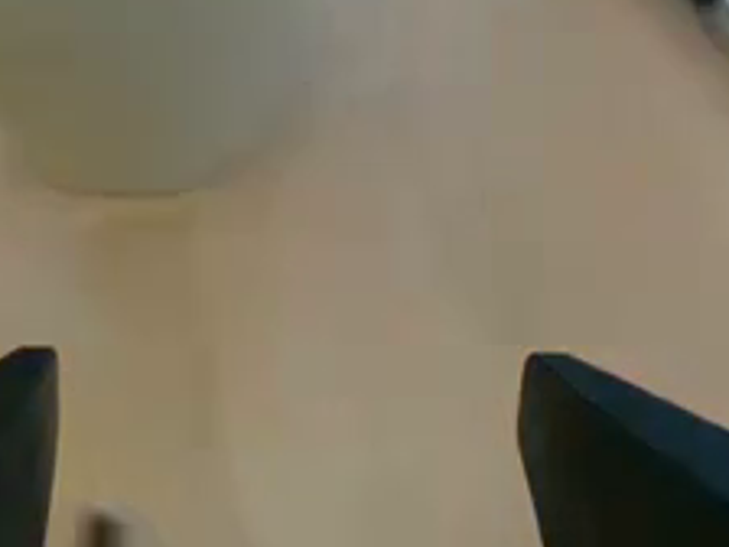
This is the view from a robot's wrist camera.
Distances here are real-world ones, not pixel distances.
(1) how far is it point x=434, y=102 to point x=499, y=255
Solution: 3.0 cm.
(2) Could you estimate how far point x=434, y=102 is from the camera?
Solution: 17.3 cm.
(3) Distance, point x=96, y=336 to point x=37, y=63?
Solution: 4.6 cm.
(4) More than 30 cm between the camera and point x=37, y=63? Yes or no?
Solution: No.
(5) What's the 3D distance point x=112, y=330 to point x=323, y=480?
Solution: 4.0 cm.
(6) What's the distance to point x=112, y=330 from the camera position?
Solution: 15.8 cm.
